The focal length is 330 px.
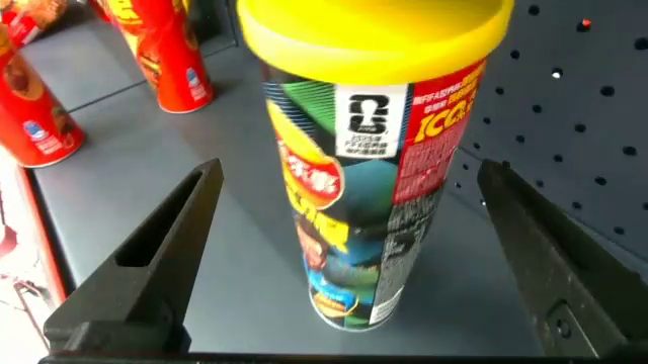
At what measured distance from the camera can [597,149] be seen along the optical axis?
0.200m

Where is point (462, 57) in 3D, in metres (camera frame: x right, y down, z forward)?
(0.029, -0.027, 0.072)

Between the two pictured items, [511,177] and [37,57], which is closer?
[511,177]

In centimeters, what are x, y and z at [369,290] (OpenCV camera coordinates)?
(2.2, 5.4, 16.9)

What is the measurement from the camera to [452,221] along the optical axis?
0.942ft

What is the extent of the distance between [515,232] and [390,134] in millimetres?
49

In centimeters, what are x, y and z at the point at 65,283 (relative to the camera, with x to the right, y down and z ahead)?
(-20.2, 7.8, 25.8)

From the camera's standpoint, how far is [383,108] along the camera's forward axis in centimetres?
8.0

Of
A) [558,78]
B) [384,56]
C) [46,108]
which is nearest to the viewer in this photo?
[384,56]

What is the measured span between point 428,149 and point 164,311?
0.080 meters

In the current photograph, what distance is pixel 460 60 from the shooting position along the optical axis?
2.83 inches

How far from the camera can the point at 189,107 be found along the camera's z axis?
38.2 cm

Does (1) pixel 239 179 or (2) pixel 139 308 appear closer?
(2) pixel 139 308

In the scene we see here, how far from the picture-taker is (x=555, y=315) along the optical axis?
0.268 ft

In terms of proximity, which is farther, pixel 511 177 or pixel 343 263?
pixel 343 263

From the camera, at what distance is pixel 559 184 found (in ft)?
0.744

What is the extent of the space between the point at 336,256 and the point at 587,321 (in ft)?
0.292

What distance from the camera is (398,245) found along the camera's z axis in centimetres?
13.7

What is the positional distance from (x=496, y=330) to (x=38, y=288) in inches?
13.31

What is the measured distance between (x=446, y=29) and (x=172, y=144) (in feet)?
1.125

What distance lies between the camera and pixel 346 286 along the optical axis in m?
0.168

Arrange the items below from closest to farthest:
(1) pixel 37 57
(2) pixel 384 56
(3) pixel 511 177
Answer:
(2) pixel 384 56, (3) pixel 511 177, (1) pixel 37 57
